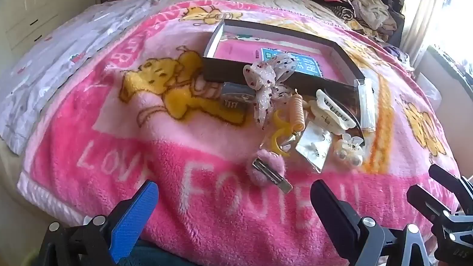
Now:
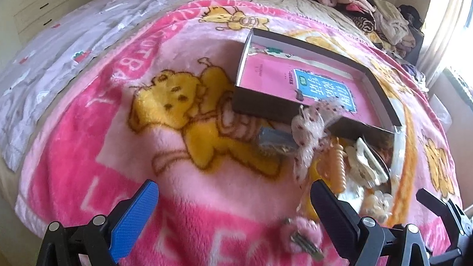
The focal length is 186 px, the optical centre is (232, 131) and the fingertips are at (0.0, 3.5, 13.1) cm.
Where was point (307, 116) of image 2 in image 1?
[255, 64]
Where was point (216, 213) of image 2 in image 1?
[187, 149]
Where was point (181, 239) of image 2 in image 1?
[158, 175]
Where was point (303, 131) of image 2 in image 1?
[252, 73]
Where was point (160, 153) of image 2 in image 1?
[143, 109]
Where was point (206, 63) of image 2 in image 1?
[183, 49]
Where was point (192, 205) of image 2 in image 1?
[167, 142]
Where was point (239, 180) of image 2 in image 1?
[208, 127]
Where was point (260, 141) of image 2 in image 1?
[221, 91]
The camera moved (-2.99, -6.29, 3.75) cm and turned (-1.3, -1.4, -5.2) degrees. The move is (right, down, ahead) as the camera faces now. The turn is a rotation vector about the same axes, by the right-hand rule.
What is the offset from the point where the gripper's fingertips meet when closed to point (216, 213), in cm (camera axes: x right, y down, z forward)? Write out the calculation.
Match in image 1: (187, 149)
Lens distortion: too large to triangulate
Estimated depth ≈ 15.5 cm
Right of the camera ≈ -1.5 cm
Down from the camera ≈ 7.4 cm
Offset = (right, down, depth) - fingertips = (-1.5, 7.4, 15.5) - (0.0, 3.5, 13.1) = (-1.5, 3.9, 2.4) cm
Between the fingers? no
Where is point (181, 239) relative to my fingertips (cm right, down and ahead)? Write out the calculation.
Match in image 1: (158, 175)
Lens distortion: too large to triangulate
Estimated depth ≈ 14.3 cm
Right of the camera ≈ -4.6 cm
Down from the camera ≈ 9.7 cm
Offset = (right, down, depth) - fingertips = (-4.6, 9.7, 14.3) - (0.0, 3.5, 13.1) = (-4.6, 6.2, 1.2) cm
Between the fingers? no
